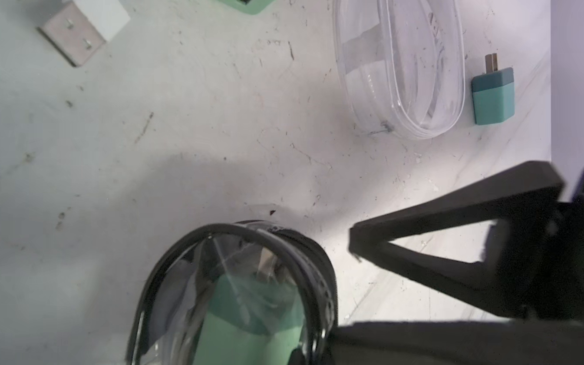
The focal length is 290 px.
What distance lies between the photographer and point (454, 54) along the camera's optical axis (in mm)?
184

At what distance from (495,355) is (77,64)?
13.6 cm

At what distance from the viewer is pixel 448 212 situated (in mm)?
111

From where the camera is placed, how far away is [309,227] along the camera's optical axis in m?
0.16

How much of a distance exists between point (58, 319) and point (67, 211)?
0.111ft

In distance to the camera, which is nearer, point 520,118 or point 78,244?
point 78,244

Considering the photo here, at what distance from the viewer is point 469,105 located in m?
0.29

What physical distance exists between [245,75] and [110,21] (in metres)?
0.06

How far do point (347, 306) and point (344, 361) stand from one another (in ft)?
0.31

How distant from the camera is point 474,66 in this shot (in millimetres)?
294

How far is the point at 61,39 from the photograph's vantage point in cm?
9.1

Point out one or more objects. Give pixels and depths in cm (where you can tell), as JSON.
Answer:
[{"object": "black-rimmed case", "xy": [150, 303]}, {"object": "teal adapter", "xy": [493, 96], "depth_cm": 27.4}, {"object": "clear case", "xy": [400, 41]}]

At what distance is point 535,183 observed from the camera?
0.10m

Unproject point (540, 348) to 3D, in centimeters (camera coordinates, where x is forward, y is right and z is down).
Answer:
(6.1, 5.7, 3.6)

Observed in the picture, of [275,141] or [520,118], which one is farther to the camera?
[520,118]

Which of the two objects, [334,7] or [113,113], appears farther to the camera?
[334,7]

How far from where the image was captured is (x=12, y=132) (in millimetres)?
98

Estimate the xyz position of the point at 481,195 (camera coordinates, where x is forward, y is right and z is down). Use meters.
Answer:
(0.109, 0.074, 0.005)
